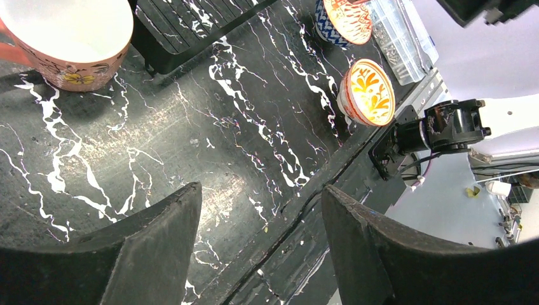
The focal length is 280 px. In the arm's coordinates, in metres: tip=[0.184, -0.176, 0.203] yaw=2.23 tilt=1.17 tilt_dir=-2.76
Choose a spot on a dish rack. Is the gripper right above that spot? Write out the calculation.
Dish rack: at (178, 25)
Going straight down, the gripper lands at: (168, 201)
Offset right in the picture ≈ -0.005 m, after correcting for the viewing angle (in raw pixels, the point is right of the landing spot)
Offset up in the picture ≈ 0.222 m
Picture right, in the arm's axes = (cos(yaw), sin(yaw)) = (cos(2.23), sin(2.23)) = (-0.612, 0.790)
Picture up, in the arm's axes = (-sin(yaw), cos(yaw)) = (-0.790, -0.612)
Move = offset right × picture right + offset up × picture up = -0.005 × (-0.612, 0.790) + 0.222 × (-0.790, -0.612) = (-0.172, -0.140) m
Goal = tip + move = (0.184, -0.176) + (-0.172, -0.140) = (0.012, -0.316) m
Length of the move = √((-0.172)² + (-0.140)²) = 0.222 m
Lined up (within 0.02 m)? 0.222 ≥ 0.02, so no
